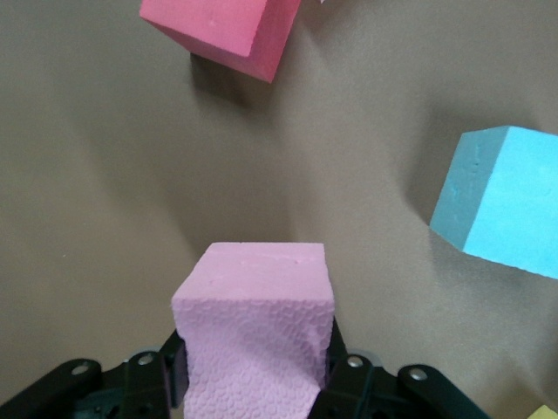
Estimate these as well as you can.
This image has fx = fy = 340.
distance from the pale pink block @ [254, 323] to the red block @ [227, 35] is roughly 130 millimeters
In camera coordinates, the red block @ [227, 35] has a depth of 159 millimeters.
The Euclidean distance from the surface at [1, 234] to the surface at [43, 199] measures 50 millimeters.
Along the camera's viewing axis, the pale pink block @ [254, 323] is 122 millimeters out.
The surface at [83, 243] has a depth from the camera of 256 millimeters.
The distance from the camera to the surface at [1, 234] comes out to 266 millimeters.
